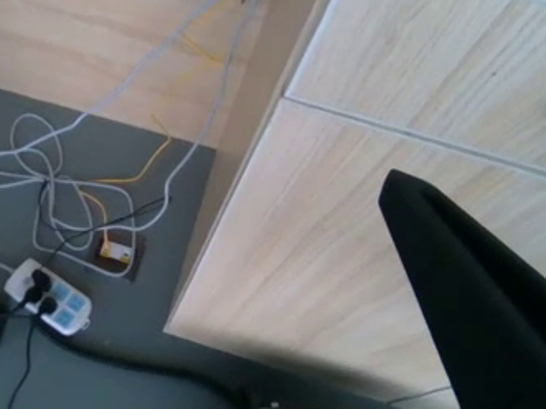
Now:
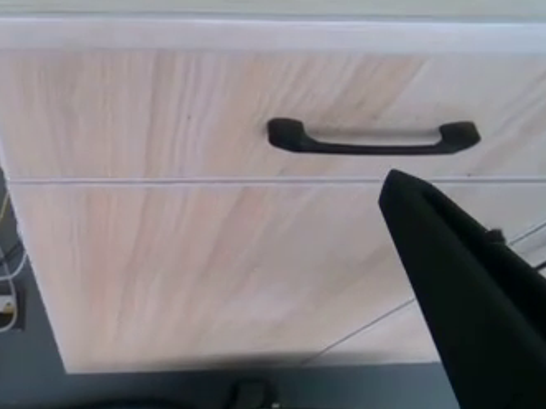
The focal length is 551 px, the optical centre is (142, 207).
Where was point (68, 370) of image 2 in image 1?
[167, 328]
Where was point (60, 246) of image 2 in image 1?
[274, 181]
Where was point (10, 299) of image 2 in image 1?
[129, 251]
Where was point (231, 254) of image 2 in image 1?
hidden
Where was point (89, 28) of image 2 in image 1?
out of view
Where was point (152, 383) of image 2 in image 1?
[239, 370]
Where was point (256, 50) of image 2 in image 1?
out of view
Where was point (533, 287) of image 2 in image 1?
on the gripper
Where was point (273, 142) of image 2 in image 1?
out of view
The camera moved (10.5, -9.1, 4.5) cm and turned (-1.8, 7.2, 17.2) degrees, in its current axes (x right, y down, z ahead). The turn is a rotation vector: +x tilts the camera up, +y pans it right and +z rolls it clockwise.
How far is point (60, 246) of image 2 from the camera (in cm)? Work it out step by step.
Match in image 1: (274, 181)
Lens distortion: small
Corrected for the turn = (274, 181) rotated by (1.8, -7.2, -17.2) degrees = (188, 138)
Shift in x = 188 - 60 = 128 px
Pixels from centre = 188 - 142 = 46 px
Depth = (focal length * move right - pixels from centre * move ahead) / shift = (551 * 10.5 - 46 * 4.5) / 128 = (5785.5 - 207) / 128 = 5578.5 / 128 = 43.6 cm
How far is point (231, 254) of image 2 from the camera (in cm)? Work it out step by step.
Match in image 1: hidden, so can't triangulate
Estimated depth ~ 46.8 cm
